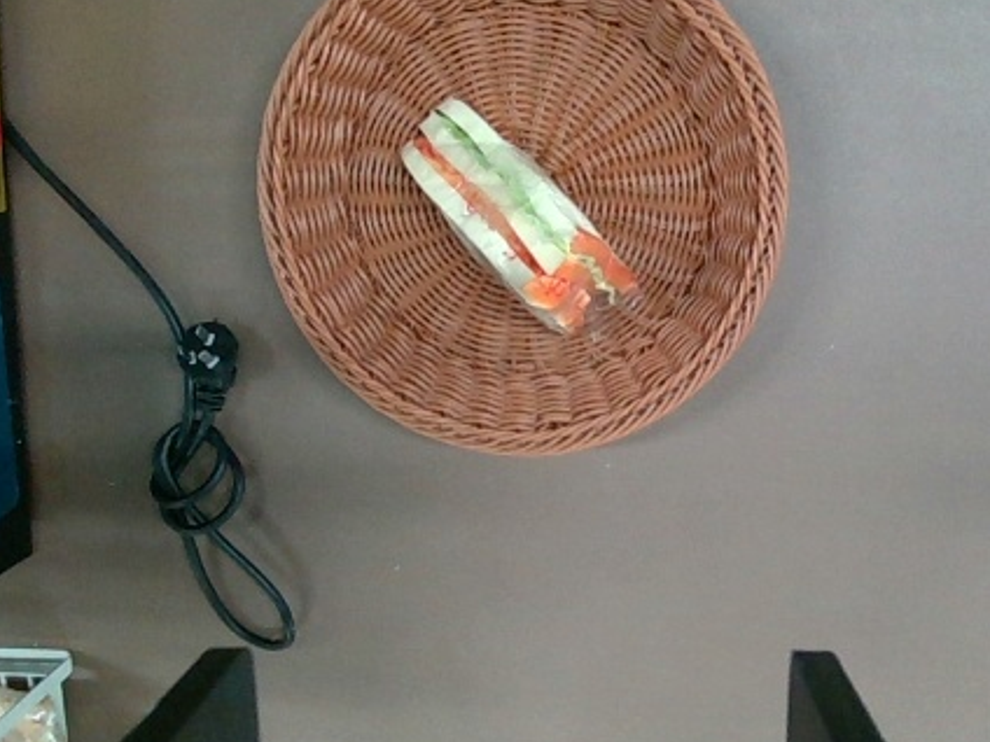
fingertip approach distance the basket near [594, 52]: 15.5 in
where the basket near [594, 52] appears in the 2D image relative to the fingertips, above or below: above
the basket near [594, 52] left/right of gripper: right
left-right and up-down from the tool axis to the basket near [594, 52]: 0.5 in to the right and 6.9 in up
